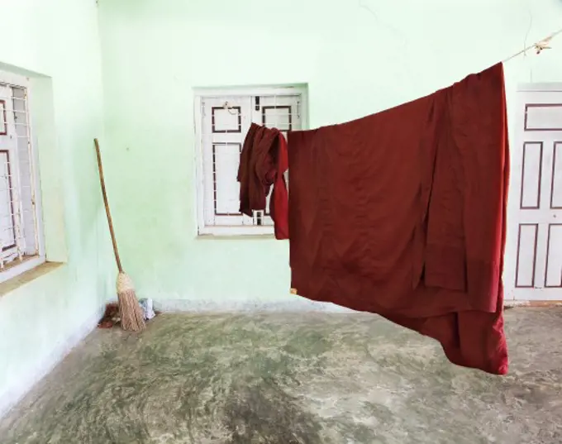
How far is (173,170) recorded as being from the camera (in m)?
3.49

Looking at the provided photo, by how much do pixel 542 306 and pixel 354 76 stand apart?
242cm

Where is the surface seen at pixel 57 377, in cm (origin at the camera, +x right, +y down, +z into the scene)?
(-131, 91, 257)

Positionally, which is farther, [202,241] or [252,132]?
[202,241]

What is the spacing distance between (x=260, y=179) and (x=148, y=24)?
6.55ft

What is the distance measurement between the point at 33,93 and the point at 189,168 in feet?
3.85

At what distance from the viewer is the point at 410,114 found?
1482 millimetres

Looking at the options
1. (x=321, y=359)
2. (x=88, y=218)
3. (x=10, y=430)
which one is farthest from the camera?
(x=88, y=218)

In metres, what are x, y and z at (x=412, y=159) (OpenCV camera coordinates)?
(0.45, -0.21, 1.49)

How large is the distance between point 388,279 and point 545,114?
2691 millimetres

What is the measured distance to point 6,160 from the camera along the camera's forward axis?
8.49 feet

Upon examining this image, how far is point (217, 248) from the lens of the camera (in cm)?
357

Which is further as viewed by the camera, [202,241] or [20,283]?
[202,241]

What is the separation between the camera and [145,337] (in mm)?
3135

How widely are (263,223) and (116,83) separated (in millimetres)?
1600

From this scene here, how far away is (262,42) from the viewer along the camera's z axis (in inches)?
132

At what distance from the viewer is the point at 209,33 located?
3.35 m

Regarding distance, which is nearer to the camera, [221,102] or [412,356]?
[412,356]

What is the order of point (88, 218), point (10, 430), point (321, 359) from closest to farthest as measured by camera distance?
point (10, 430), point (321, 359), point (88, 218)

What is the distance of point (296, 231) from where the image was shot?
2.17 metres

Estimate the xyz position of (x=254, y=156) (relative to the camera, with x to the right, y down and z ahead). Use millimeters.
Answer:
(-134, -326, 2193)

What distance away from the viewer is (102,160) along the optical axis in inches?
136

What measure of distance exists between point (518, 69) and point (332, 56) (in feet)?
4.62
